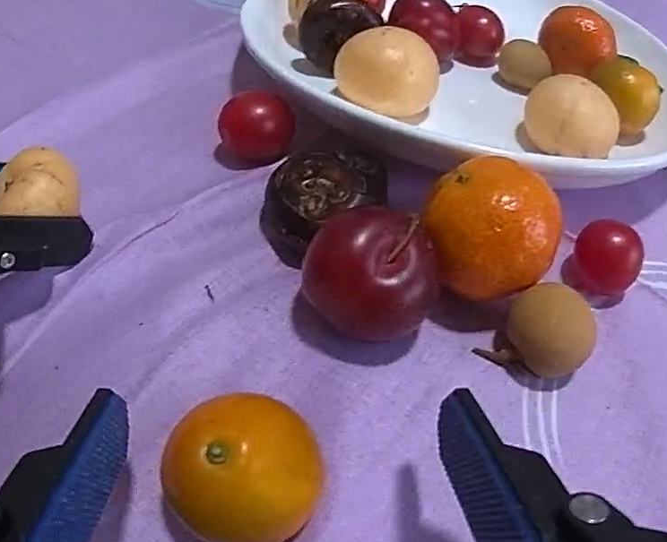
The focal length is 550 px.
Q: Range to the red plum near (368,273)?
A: I'd say 14.9 centimetres.
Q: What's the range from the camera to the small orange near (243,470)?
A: I'd say 10.7 centimetres.
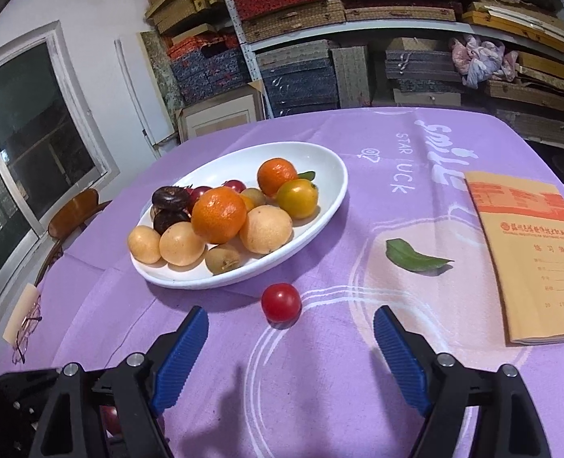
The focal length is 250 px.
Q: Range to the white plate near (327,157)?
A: I'd say 27.9 centimetres.
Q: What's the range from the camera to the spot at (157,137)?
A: I'd say 141.4 centimetres.
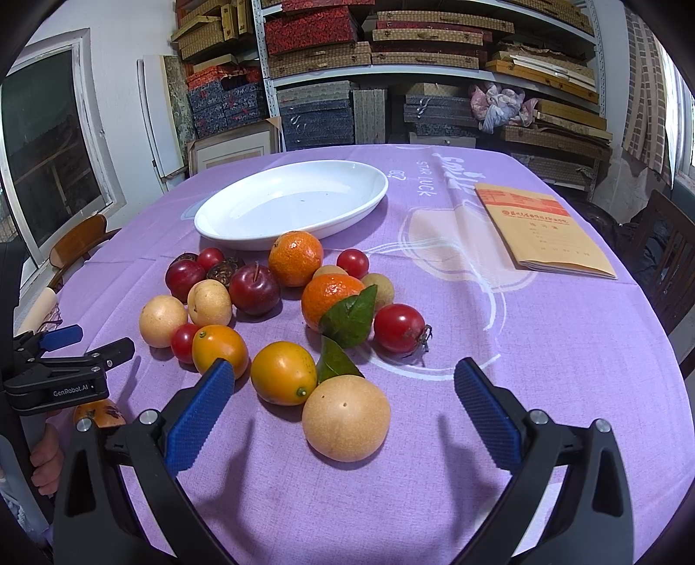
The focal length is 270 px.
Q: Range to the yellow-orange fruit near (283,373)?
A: I'd say 13.1 centimetres.
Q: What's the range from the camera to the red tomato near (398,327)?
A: I'd say 15.5 centimetres.
